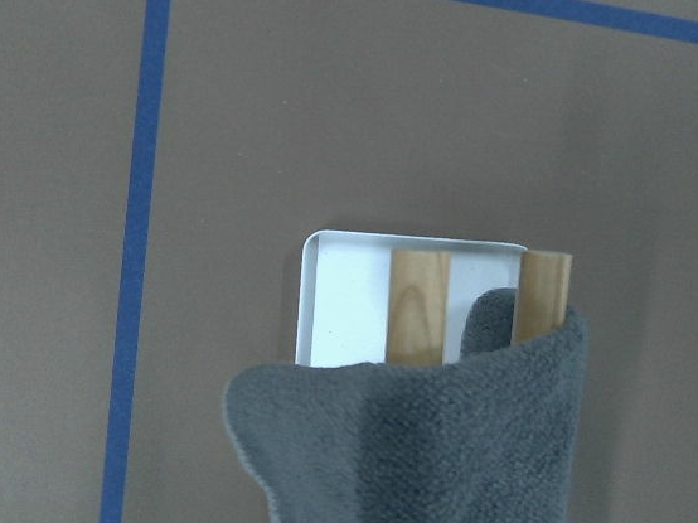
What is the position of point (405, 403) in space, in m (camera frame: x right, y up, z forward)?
(0.014, -0.035, 0.144)

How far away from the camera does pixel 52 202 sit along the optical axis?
0.862ft

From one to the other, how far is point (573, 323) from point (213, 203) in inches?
6.54

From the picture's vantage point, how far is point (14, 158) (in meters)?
0.260

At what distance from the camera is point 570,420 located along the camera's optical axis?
16.5 centimetres

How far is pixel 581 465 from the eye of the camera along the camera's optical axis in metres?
0.294

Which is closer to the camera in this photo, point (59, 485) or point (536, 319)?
point (536, 319)

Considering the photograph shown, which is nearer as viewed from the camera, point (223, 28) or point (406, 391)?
point (406, 391)

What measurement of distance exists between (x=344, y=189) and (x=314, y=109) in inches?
1.52

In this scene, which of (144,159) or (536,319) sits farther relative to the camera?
(144,159)

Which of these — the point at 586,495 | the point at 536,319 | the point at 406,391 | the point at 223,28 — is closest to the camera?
the point at 406,391

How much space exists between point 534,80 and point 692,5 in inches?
3.34

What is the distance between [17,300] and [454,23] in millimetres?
234

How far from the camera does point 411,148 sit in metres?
0.273

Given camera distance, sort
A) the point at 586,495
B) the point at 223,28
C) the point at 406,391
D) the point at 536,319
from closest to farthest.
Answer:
the point at 406,391
the point at 536,319
the point at 223,28
the point at 586,495

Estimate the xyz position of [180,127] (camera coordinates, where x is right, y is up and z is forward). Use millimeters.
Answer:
(-75, 60, 264)

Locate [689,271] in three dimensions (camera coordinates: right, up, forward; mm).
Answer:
(170, -5, 289)

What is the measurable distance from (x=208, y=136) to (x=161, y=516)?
180 millimetres

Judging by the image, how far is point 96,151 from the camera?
26.2 centimetres

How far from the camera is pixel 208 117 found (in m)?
0.265

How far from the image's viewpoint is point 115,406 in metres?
0.272

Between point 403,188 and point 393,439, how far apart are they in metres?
0.152

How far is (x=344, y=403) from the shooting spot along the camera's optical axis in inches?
5.88
